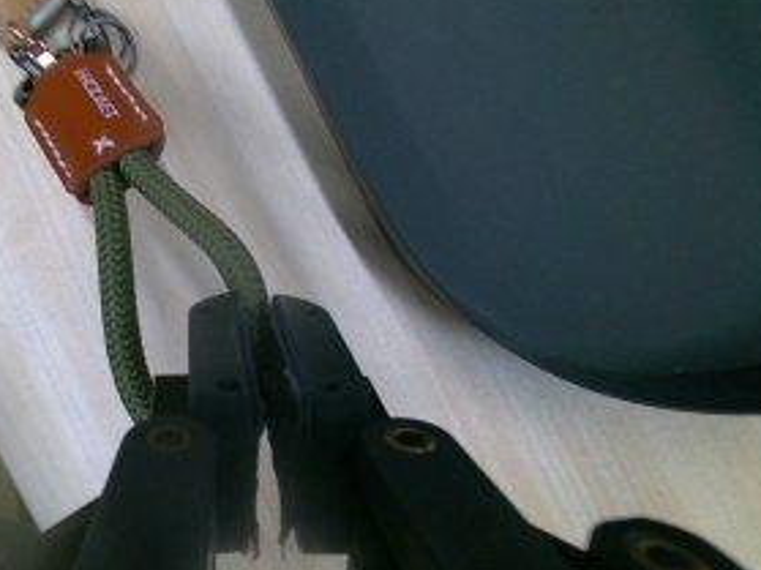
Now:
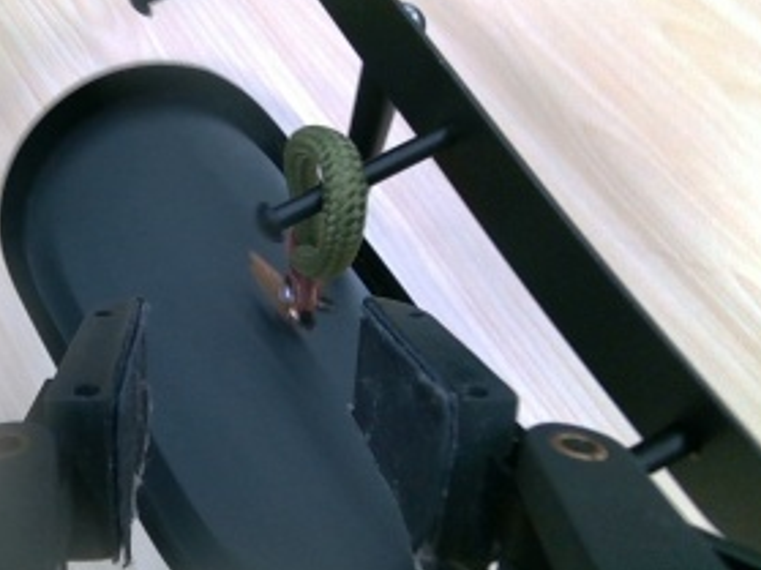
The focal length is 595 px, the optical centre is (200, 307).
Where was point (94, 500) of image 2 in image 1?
on the gripper
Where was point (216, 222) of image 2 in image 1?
out of view
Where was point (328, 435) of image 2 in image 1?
[750, 26]
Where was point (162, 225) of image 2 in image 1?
out of view
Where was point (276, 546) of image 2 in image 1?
[583, 245]
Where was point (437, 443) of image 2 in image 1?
on the gripper
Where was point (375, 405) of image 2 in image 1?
on the gripper
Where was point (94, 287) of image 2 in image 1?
out of view
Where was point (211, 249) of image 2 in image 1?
out of view
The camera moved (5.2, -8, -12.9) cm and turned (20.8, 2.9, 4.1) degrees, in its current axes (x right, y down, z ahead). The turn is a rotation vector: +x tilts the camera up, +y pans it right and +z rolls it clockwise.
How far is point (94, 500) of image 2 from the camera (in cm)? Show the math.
Same point in image 1: it moves with the camera, so can't triangulate
Depth by eye ≈ 7.3 cm
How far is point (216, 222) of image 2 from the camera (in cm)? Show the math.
Same point in image 1: out of view, so can't triangulate
Depth by eye ≈ 31.4 cm
